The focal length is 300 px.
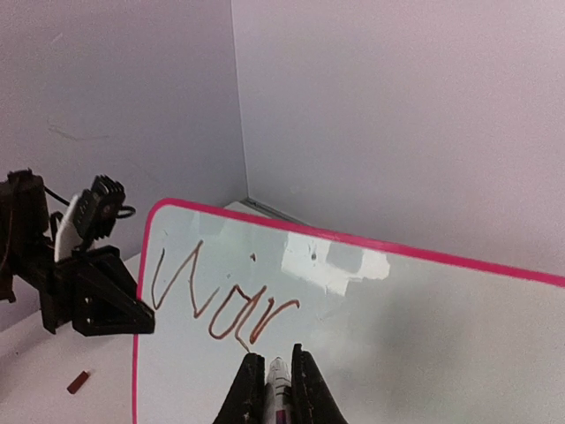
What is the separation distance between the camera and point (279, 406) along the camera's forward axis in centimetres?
7.0

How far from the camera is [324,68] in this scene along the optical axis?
0.49m

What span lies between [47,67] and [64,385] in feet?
1.65

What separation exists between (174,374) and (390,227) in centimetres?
44.9

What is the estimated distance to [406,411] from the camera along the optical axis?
150 mm

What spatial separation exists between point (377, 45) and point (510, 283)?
1.332 feet

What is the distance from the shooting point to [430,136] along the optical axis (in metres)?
0.41

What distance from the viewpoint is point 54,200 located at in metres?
0.45

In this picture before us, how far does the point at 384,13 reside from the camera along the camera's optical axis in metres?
0.37

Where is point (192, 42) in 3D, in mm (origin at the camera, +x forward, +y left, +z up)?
(548, 173, 352)

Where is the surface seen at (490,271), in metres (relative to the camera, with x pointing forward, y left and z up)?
(0.142, -0.122, -0.034)

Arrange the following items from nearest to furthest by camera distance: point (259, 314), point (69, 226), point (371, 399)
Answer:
point (371, 399)
point (259, 314)
point (69, 226)

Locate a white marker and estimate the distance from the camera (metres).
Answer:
(278, 382), 0.079 metres

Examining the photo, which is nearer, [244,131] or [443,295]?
[443,295]

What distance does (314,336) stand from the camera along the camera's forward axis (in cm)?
17.9

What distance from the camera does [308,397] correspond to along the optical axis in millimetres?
67

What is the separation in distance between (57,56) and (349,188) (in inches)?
23.03

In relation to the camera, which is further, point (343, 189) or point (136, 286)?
point (343, 189)
